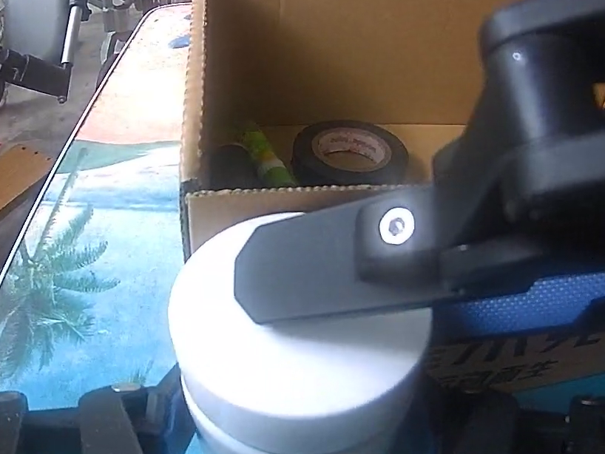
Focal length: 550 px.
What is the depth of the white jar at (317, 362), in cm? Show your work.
Real span ≈ 4.5 cm
Edge pixels: (178, 364), (423, 362)
Span in pixels = √((423 − 178)² + (364 − 362)²) = 245 px
Depth = focal length × real span / span in pixels = 550 × 4.5 / 245 = 10.1 cm
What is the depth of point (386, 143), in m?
0.326
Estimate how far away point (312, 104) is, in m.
0.353
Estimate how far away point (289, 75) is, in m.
0.338
